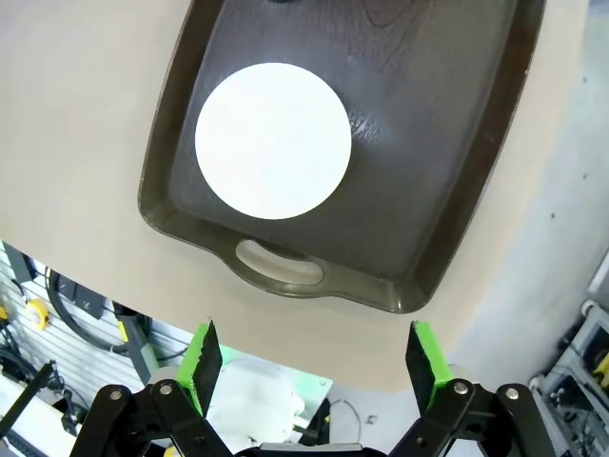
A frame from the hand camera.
distance from camera to the bowl at (273,140)?
roughly 23 cm
How far from the tray at (447,143) is the bowl at (273,140)?
roughly 15 cm
As seen in the photo, which lies farther from the camera: the tray at (447,143) or the surface at (313,131)?
the tray at (447,143)
How far does the surface at (529,252) lie from the point of view of this shot?
roughly 125 cm
distance camera the surface at (154,54)
roughly 27 cm
distance camera the surface at (394,153)
roughly 28 cm
What's the 3D distance the surface at (394,153) to the surface at (154,54)?
roughly 24 cm
